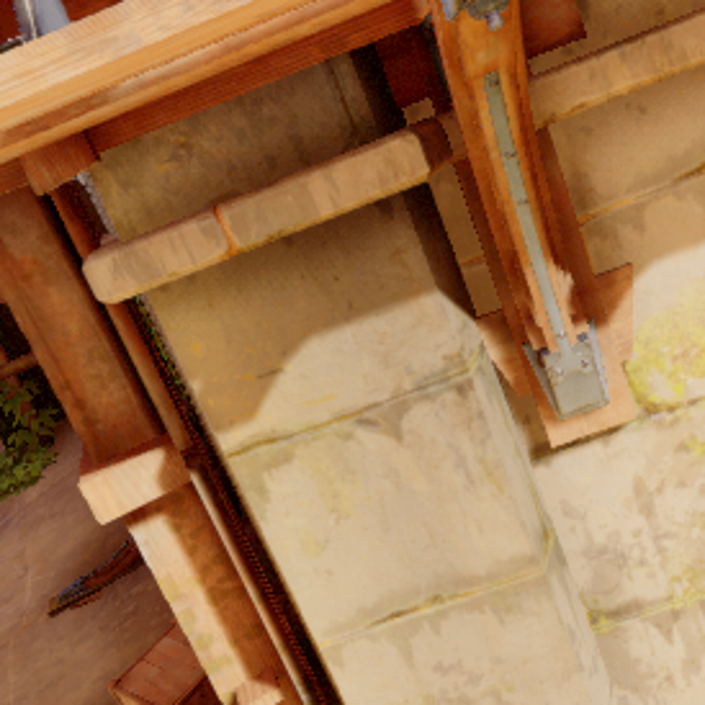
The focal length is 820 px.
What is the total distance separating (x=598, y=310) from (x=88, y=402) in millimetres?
1485

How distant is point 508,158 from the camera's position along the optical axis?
186 centimetres

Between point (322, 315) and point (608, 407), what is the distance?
2.79ft

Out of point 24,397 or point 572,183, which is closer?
point 572,183

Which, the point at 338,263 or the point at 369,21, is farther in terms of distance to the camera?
the point at 338,263

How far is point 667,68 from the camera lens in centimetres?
196

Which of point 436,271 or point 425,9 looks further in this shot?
point 436,271

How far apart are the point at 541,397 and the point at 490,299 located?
0.31 m

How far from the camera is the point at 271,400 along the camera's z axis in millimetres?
2139

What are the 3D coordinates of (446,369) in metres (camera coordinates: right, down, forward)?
(0.25, 0.05, 2.10)

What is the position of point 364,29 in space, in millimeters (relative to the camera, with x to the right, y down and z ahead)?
(33, -725, 1876)

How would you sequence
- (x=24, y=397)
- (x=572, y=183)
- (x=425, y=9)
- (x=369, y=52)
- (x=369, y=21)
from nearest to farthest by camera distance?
(x=425, y=9)
(x=369, y=21)
(x=369, y=52)
(x=572, y=183)
(x=24, y=397)

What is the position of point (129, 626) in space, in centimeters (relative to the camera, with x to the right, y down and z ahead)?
(-169, 212, 640)

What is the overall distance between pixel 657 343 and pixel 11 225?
1.82 m

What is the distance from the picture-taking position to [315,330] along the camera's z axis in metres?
2.08

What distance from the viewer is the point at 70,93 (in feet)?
4.58

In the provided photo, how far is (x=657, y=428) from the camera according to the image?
91.6 inches

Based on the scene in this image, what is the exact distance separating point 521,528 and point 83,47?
62.6 inches

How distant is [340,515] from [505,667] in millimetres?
675

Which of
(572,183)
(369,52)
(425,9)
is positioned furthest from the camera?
(572,183)

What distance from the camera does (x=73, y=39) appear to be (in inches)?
49.1

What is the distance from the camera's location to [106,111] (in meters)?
1.78

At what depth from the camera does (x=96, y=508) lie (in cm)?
239
